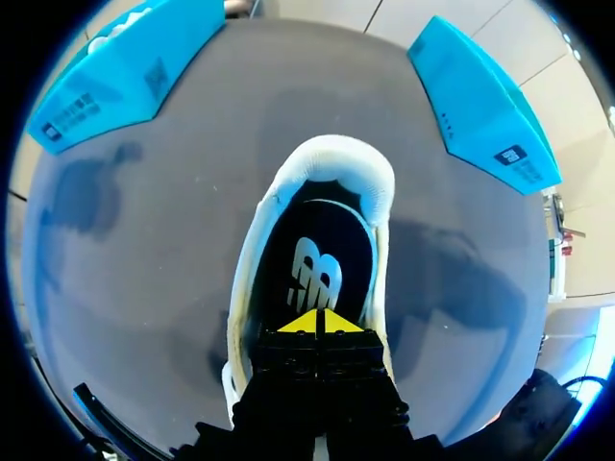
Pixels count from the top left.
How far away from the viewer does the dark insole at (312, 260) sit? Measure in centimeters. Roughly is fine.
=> 10
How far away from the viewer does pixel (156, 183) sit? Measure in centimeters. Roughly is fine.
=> 15
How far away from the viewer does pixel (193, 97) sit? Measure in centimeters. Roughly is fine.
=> 17
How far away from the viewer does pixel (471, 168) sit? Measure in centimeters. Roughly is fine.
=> 26
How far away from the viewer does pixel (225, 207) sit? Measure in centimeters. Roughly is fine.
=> 16
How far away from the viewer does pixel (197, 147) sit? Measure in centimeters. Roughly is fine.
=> 17
